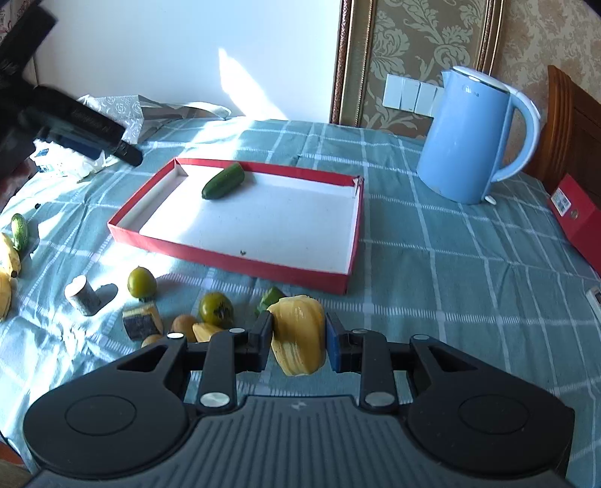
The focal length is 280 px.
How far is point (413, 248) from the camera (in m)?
0.35
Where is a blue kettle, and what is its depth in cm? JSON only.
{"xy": [470, 139], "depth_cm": 37.7}
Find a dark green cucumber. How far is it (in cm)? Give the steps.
Location: (224, 181)
Opposite edges: (216, 174), (230, 194)
Size in pixels = √((230 − 216)² + (194 − 174)²) = 24 px
Real size ≈ 3.6 cm
Distance from the camera = focal length × real size ÷ size in pixels = 280 × 3.6 ÷ 24 = 42.0 cm
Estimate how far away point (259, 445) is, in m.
0.04
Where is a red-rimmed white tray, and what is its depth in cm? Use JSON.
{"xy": [225, 259], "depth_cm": 29.3}
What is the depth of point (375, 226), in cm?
38.2
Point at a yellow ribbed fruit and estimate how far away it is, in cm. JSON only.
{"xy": [301, 349], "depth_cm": 12.8}
